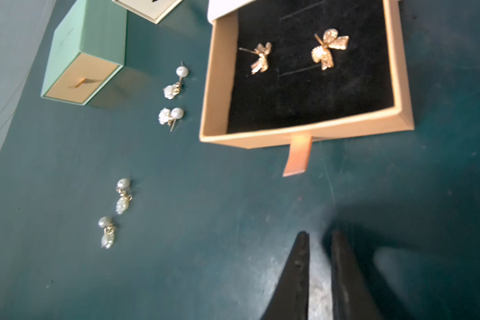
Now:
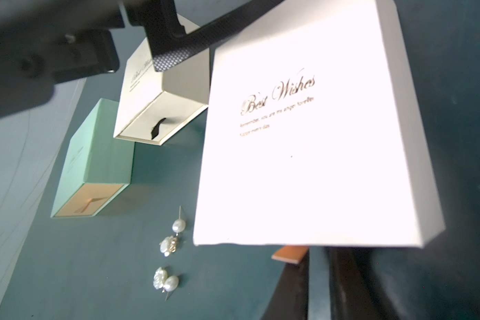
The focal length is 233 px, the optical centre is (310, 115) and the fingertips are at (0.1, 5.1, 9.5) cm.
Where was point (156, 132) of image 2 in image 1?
out of view
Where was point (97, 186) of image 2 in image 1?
[92, 61]
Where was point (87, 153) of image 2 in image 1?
[80, 28]
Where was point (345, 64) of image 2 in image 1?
out of view
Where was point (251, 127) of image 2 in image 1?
out of view
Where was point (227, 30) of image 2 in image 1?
out of view
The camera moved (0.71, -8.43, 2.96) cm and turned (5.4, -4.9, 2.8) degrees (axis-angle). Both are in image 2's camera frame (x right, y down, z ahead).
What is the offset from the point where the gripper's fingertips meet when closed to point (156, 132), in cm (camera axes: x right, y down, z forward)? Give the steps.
Same point in image 1: out of view, so can't triangulate
Depth ≈ 19.4 cm
Right of the camera = (x - centre x) * depth / focal length = (156 - 310) * 19.4 / 233 = -12.8 cm
Down from the camera = (y - centre y) * depth / focal length = (132 - 115) * 19.4 / 233 = 1.4 cm
Offset = (right, down, depth) - fingertips = (-12.8, 1.4, 19.4) - (0.1, 5.1, 9.5) = (-12.9, -3.7, 9.9) cm
Between the fingers? no
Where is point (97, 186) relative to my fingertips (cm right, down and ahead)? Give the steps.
Same point in image 1: (92, 61)
Lens distortion: small, but non-square pixels can throw off triangulation
Depth ≈ 23.1 cm
Right of the camera ≈ -21.3 cm
Down from the camera ≈ 6.6 cm
Offset = (right, down, depth) - fingertips = (-21.3, 6.6, 23.1) - (0.1, 5.1, 9.5) = (-21.4, 1.5, 13.6) cm
Between the fingers? no
